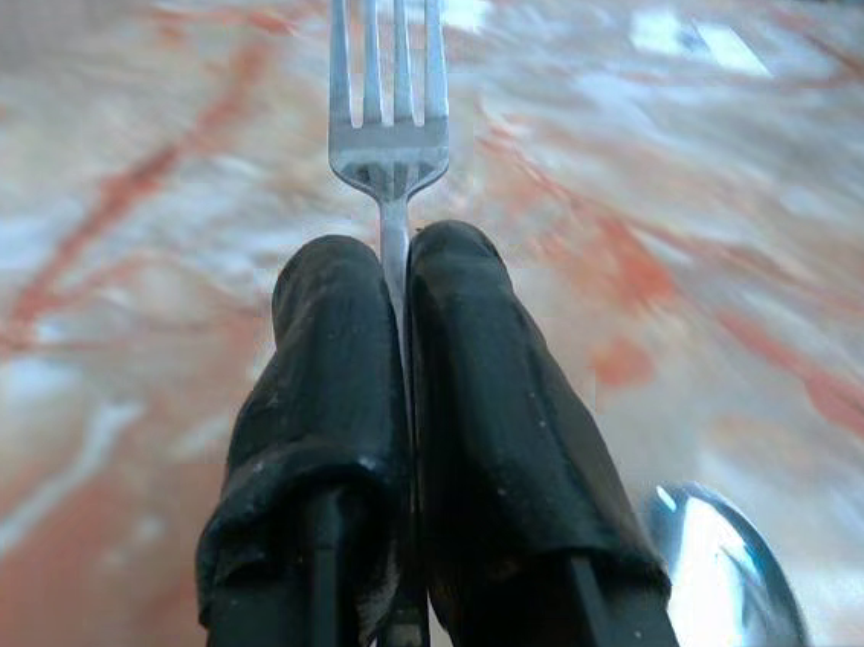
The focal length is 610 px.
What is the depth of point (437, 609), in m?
0.070
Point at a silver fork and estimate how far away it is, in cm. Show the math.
Location: (394, 159)
Endpoints: (333, 170), (444, 170)
Size in pixels = 444 - 333 = 111 px
Physical size ~ 2.2 cm
Distance from the camera = focal length * physical size / size in pixels = 610 * 2.2 / 111 = 12.1 cm
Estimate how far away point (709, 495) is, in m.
0.173
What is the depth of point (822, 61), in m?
0.484
